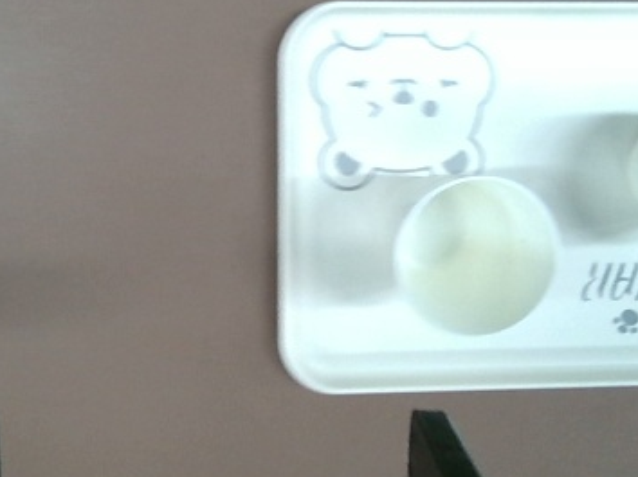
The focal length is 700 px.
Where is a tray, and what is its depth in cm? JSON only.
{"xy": [332, 321], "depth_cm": 40.7}
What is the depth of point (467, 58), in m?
0.39
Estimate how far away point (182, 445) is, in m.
0.42
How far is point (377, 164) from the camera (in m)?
0.40
